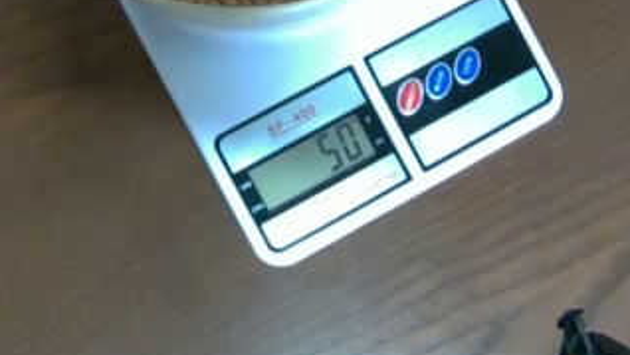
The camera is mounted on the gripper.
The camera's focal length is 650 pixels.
(1) What's the depth of the spot at pixel 276,108 in this frame in cm? Reply in plain English.
Solution: About 27.0 cm.
(2) What's the camera's distance to the spot at pixel 94,316 in cm? Reply in plain English.
Solution: 27.5 cm.
(3) Measure the spot at pixel 78,300 to the spot at pixel 94,316, straight line. Use cm. Reply in plain English.
Solution: Just about 1.0 cm.
(4) Taking 70 cm as the threshold, is the spot at pixel 595,153 beyond it from the camera? Write 1 for yes and 0 for no.
Solution: 0
(5) So how far away from us is the spot at pixel 78,300 in this picture in cm? Reply in plain English.
Solution: I'd say 27.5 cm.
(6) how far away is the spot at pixel 28,225 from the camera in this shot
Use cm. Reply in plain English.
Solution: 27.6 cm from the camera.
